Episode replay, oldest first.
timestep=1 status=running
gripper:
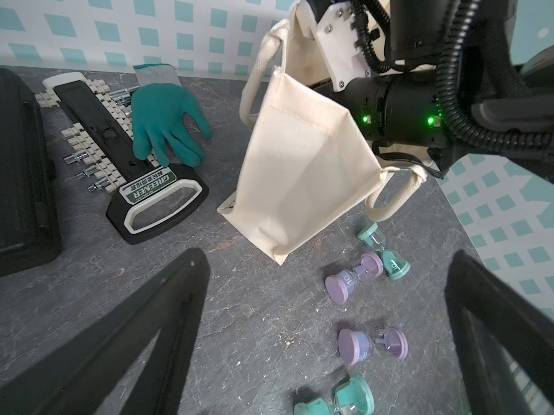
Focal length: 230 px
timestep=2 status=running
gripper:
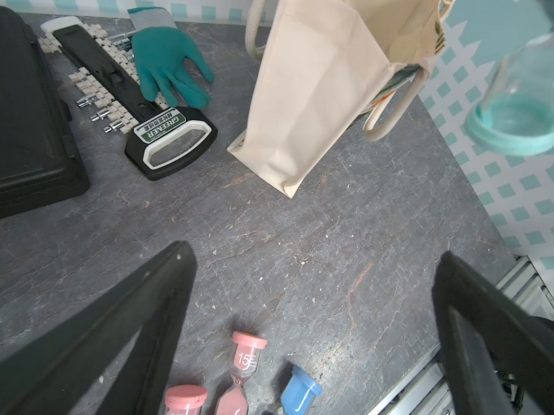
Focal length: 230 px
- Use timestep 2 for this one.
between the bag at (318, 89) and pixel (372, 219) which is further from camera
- That would be pixel (372, 219).
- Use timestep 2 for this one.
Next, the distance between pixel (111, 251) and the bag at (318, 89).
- Roughly 318 mm in a straight line.
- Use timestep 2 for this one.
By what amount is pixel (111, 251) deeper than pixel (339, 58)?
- Depth difference is 113 mm.
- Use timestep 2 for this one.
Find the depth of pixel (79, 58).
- 360 mm from the camera.
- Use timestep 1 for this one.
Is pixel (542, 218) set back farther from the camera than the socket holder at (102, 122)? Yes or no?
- Yes.
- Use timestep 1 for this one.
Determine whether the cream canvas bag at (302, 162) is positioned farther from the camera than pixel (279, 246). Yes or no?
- No.
